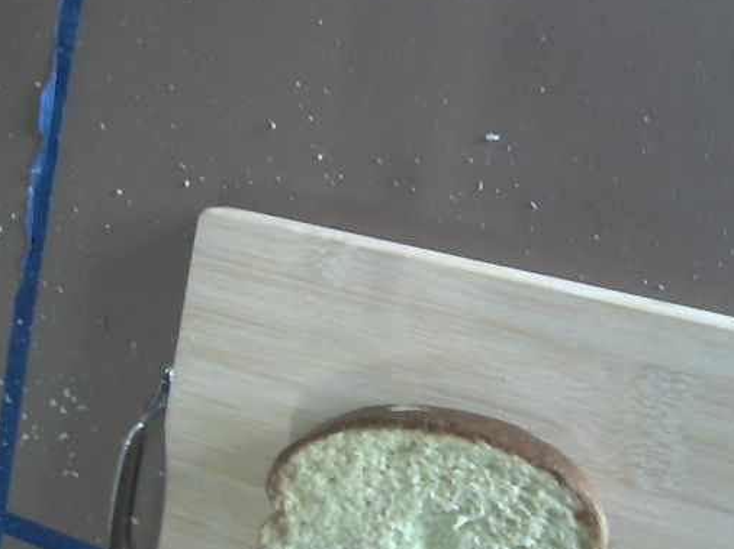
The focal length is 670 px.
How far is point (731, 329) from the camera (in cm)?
19.5
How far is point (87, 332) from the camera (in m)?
0.266
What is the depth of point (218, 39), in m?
0.247
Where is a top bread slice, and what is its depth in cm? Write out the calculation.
Position in the image: (390, 480)
Edge pixels: (267, 482), (586, 482)
Apparent size = 586 - 267 = 319 px
Physical size ≈ 9.6 cm
Depth = focal length × physical size / apparent size = 670 × 9.6 / 319 = 20.2 cm
